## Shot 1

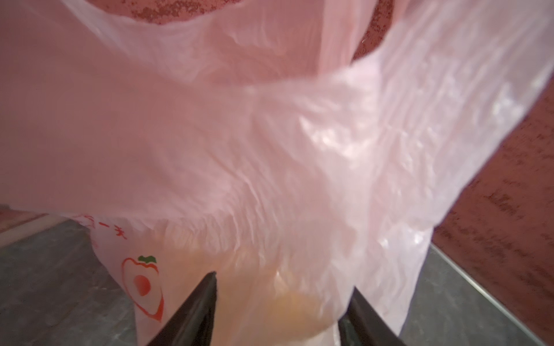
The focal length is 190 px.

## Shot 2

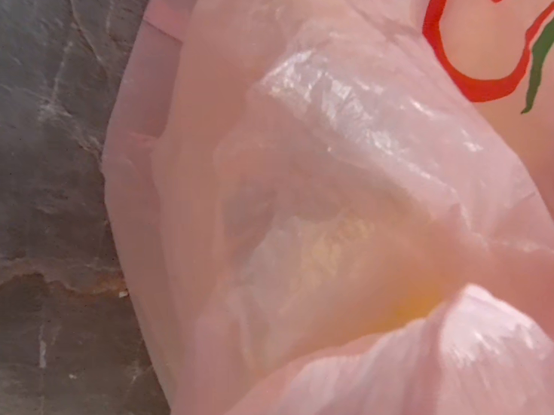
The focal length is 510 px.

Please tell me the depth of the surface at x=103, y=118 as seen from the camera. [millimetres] Around 152 mm.
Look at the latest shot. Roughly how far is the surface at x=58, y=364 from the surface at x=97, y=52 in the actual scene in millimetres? I get 86 mm.
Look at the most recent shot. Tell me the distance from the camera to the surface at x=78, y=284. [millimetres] 151 mm from the camera.
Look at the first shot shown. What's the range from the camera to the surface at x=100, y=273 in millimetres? Maybe 216 mm.
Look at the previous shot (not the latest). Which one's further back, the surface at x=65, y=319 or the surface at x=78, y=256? Probably the surface at x=78, y=256.
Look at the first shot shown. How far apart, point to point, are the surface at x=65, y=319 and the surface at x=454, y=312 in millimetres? It's about 501 mm.
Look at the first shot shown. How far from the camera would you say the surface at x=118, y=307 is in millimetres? It's 203 mm away.
